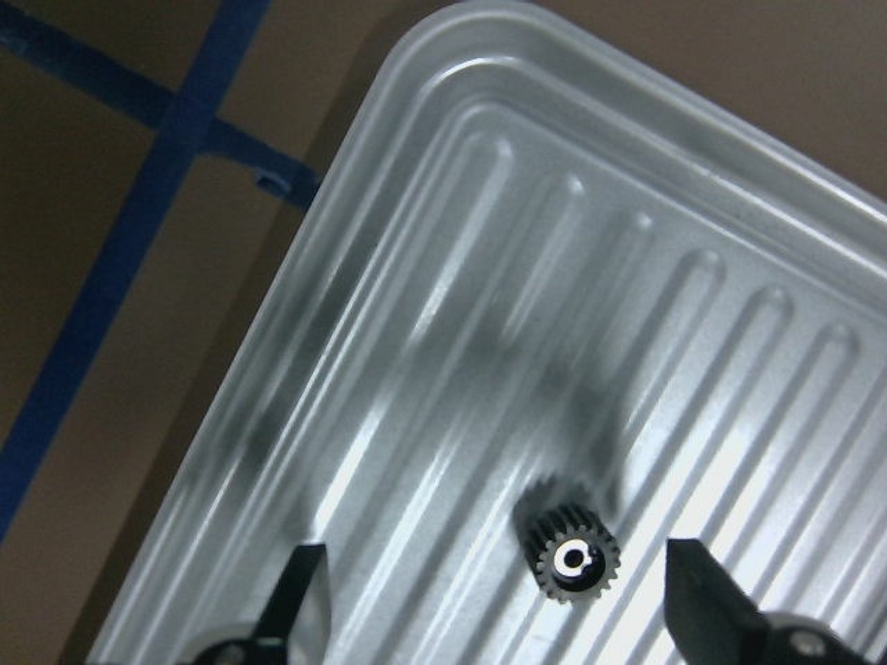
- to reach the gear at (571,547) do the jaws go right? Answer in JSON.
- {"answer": true}
